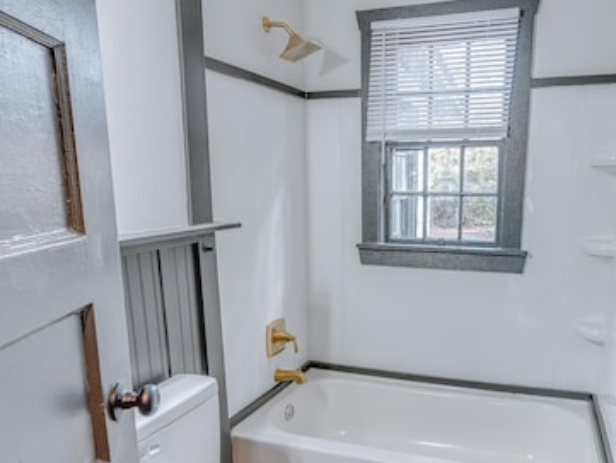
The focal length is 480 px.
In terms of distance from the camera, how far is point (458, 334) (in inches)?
90.1

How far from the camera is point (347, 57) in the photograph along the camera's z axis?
2.42 metres

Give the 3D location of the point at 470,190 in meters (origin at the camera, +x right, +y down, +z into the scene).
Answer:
(0.79, -0.20, 2.23)

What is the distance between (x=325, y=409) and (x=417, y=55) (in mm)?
1811

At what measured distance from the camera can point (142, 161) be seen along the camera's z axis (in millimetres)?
1607

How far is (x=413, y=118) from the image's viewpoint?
2283mm

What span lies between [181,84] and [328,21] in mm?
1030

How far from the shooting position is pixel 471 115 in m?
2.16

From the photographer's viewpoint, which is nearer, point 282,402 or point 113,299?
point 113,299

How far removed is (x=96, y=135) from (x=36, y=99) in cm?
11

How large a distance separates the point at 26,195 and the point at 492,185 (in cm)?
197

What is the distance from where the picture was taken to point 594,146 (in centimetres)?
193

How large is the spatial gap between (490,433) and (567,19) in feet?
6.24

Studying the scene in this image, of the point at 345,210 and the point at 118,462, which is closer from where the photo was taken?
the point at 118,462

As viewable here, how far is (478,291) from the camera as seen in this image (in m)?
2.23

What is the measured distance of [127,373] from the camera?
84 centimetres

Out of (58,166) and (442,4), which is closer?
(58,166)

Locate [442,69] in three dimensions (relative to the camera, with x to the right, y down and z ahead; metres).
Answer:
(0.64, -0.75, 2.22)

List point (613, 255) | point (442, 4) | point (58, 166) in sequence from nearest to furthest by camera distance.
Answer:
1. point (58, 166)
2. point (613, 255)
3. point (442, 4)

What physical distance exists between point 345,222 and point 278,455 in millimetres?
1162

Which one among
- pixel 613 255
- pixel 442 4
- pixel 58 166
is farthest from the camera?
pixel 442 4

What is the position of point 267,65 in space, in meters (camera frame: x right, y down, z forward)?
(-0.15, -0.70, 2.20)

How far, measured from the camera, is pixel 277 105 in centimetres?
228
